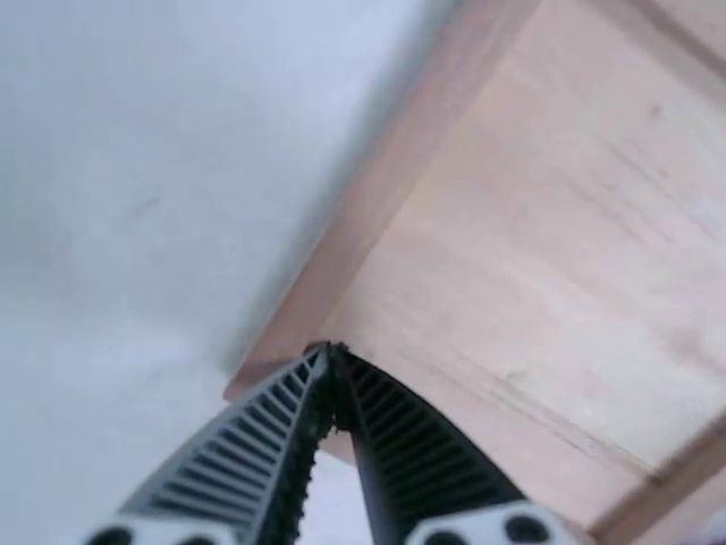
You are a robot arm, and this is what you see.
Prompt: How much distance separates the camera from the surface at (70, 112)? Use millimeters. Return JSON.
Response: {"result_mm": 94}

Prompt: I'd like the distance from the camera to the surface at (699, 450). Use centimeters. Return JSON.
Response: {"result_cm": 12.7}

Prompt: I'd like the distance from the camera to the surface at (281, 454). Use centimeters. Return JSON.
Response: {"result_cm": 9.1}

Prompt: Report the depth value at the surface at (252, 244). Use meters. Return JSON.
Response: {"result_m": 0.105}

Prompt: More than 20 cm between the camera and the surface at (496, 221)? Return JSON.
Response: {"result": false}

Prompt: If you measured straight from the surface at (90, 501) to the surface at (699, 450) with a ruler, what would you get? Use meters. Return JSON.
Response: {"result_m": 0.155}

